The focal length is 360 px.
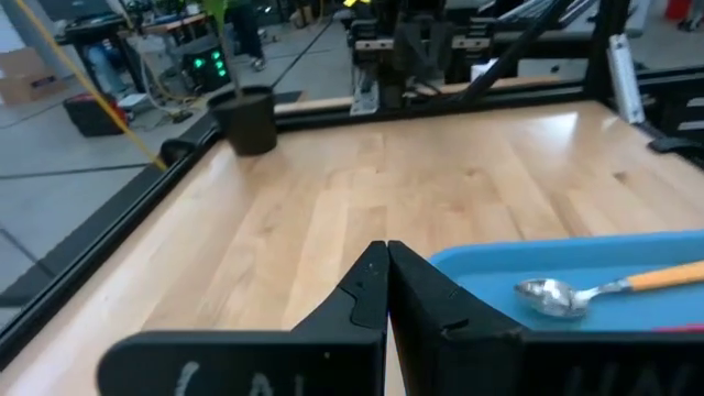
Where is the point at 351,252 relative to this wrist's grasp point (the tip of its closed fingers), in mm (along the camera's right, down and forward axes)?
(-14, 37, 283)

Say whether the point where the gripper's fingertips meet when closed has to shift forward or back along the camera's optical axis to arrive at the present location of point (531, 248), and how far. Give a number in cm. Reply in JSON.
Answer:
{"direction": "forward", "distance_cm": 22.0}

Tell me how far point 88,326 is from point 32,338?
5.4cm

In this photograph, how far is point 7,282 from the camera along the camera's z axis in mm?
1867

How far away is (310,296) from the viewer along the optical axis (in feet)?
1.140

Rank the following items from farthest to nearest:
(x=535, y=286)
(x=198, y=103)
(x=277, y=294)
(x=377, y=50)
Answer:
(x=198, y=103)
(x=377, y=50)
(x=277, y=294)
(x=535, y=286)

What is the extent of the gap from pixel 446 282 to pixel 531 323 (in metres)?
0.257

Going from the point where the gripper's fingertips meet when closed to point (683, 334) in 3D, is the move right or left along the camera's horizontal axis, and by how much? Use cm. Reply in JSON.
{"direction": "right", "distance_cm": 2.3}

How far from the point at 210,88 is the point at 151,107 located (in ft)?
2.559

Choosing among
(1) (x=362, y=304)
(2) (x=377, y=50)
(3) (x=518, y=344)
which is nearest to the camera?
(3) (x=518, y=344)

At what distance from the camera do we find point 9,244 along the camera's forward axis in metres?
2.174

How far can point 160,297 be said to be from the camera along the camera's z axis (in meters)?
0.376

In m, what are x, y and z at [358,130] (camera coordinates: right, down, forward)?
(0.006, -0.134, 0.674)

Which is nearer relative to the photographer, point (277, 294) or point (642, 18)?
point (277, 294)

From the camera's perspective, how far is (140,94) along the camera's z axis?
429.6 cm

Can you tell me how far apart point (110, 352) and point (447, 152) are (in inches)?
21.60

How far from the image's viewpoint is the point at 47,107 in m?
4.879

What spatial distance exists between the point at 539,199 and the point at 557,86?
1.221 ft

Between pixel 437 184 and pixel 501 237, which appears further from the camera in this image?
pixel 437 184

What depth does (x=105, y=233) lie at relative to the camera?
1.514 ft

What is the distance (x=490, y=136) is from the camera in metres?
0.572

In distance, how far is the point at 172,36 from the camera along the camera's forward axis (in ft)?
13.577

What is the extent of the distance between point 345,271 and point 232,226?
0.605 feet

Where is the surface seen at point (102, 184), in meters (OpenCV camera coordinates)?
(-1.915, -0.131, 2.680)

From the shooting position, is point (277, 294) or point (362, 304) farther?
point (277, 294)

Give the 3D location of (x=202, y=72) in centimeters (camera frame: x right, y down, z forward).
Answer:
(-197.0, -167.8, 459.0)

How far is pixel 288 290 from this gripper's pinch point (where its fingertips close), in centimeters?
26.9
